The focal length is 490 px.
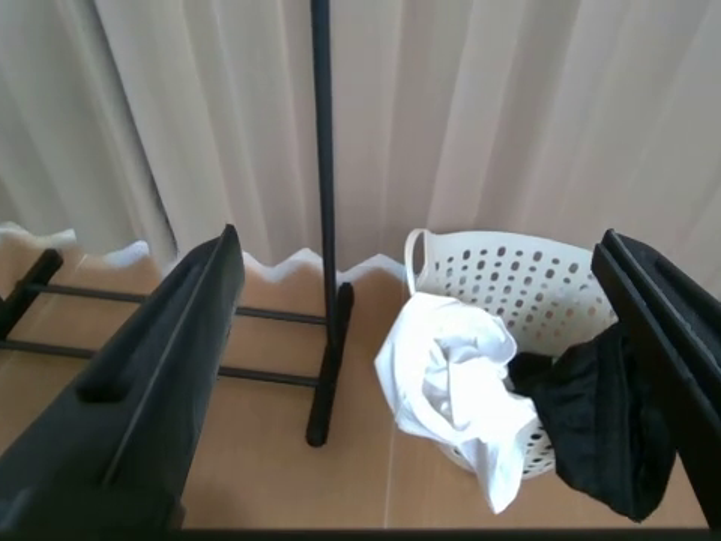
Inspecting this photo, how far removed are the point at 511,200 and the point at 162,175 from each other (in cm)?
76.1

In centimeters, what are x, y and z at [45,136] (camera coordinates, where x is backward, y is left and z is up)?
(-103.4, 64.7, 27.7)

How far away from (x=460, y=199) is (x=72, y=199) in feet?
2.92

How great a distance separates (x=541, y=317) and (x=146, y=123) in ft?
3.01

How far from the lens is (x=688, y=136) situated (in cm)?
92.0

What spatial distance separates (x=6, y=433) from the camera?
979 mm

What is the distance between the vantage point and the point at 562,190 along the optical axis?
3.396 ft

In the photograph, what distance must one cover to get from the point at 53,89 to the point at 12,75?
65 millimetres

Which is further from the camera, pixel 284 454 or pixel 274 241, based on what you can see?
pixel 274 241

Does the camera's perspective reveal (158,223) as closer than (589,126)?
No

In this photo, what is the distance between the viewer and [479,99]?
0.93m

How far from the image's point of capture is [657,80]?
846 mm

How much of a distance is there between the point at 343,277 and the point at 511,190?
485 mm

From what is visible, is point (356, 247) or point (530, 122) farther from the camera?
point (356, 247)

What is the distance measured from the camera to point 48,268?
1270mm

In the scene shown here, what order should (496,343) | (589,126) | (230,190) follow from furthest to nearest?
(230,190)
(589,126)
(496,343)

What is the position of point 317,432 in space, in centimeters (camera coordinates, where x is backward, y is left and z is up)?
(-97.5, 8.3, -32.1)

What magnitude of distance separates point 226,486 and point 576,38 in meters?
1.01

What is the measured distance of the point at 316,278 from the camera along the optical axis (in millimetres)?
1304

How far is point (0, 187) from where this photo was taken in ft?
3.96

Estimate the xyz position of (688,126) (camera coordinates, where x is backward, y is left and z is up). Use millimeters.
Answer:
(-904, -633, 276)

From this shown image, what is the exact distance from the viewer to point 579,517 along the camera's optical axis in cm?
89.1

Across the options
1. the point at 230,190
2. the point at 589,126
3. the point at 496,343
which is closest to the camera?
the point at 496,343
